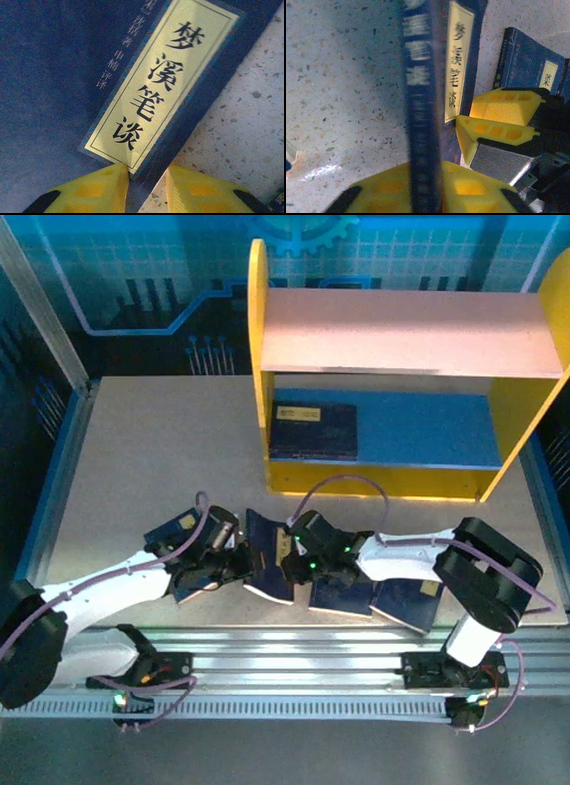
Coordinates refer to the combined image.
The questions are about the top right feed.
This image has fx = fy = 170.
[request] Taking the book at pixel (419,89) as the closer one, how much farther is the spot at pixel (399,103)? Roughly is fine. Answer in a sentence.
[reply] The spot at pixel (399,103) sits 8 cm further back.
[request] How far into the scene is the spot at pixel (323,61), counting from the camera? Roughly is fine. Answer in a sentence.
[reply] Its depth is about 10 cm.
[request] Distance of the spot at pixel (556,156) from the lens? Roughly is fine. Tell me briefly.
[reply] Close to 10 cm.
[request] Tell me the distance between the camera and the spot at pixel (460,32). Roughly is fine. Tell me briefly.
[reply] About 14 cm.
[request] Need the closer of the spot at pixel (480,81) and the spot at pixel (331,48) to the camera. Tell me briefly.
[reply] Closer: the spot at pixel (331,48)
[request] Tell me how far into the scene the spot at pixel (547,144) sits, measured from the camera. Roughly is fine. Answer in a sentence.
[reply] That's 10 cm.
[request] Determine the distance from the spot at pixel (460,32) to the book at pixel (419,89). Roughly is fine. Tell me briefly.
[reply] 10 cm or so.
